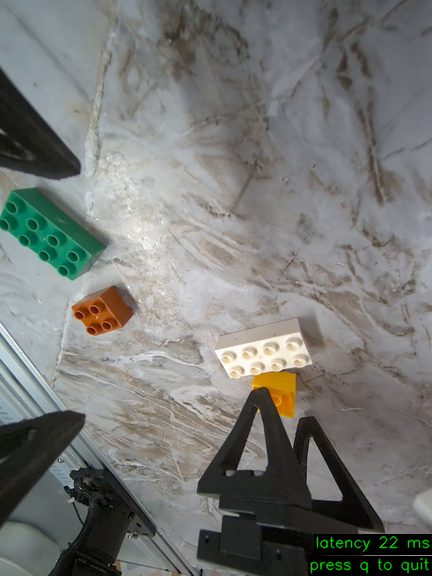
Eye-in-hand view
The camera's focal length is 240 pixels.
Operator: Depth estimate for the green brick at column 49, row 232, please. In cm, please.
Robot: 17.1 cm
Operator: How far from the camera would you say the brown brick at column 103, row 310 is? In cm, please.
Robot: 19.5 cm
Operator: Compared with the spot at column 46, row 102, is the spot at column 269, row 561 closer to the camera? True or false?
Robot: true
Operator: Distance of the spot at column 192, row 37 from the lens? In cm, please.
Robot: 12.8 cm
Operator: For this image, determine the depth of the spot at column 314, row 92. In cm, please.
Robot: 13.1 cm
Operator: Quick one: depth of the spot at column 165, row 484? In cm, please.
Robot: 34.8 cm
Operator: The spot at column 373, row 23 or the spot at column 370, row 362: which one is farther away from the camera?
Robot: the spot at column 370, row 362
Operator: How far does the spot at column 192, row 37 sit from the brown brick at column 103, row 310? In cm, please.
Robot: 17.8 cm
